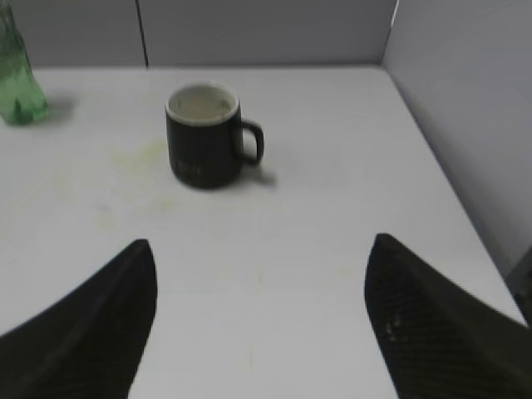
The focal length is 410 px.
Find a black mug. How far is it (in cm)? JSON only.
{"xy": [205, 126], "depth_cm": 41.5}
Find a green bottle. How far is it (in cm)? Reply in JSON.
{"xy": [22, 100], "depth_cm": 52.8}
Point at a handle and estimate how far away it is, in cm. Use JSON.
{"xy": [250, 126], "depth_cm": 44.1}
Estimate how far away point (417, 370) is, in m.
0.091
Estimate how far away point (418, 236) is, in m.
0.440
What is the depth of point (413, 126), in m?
0.579
